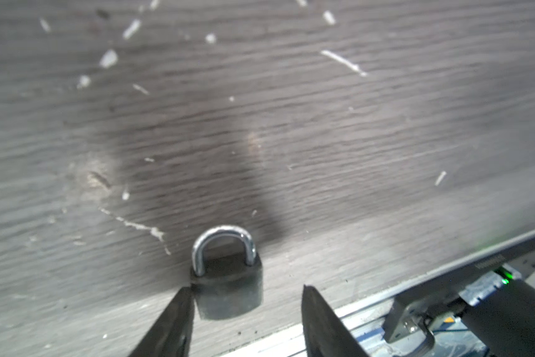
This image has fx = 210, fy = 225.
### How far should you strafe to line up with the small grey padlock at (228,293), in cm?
Left by 0.7 centimetres.

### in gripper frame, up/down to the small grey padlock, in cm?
Up by 0.4 centimetres.

